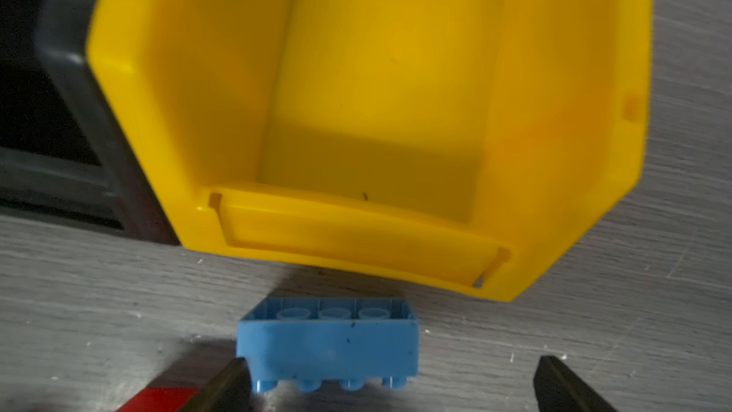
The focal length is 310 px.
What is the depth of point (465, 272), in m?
0.110
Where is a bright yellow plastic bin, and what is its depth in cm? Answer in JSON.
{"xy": [357, 232], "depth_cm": 9.9}
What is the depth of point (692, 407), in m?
0.153
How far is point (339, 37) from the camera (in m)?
0.143
